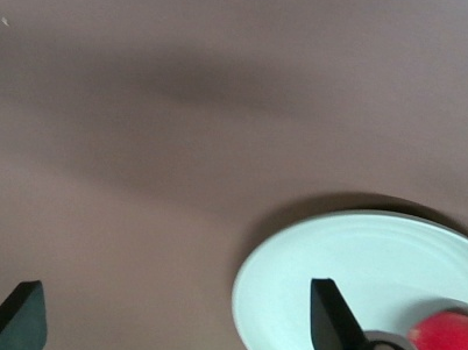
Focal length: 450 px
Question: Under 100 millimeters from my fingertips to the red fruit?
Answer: no

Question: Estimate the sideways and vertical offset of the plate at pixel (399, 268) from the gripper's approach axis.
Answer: right by 158 millimeters, down by 69 millimeters

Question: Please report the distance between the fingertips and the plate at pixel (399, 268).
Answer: roughly 240 millimeters

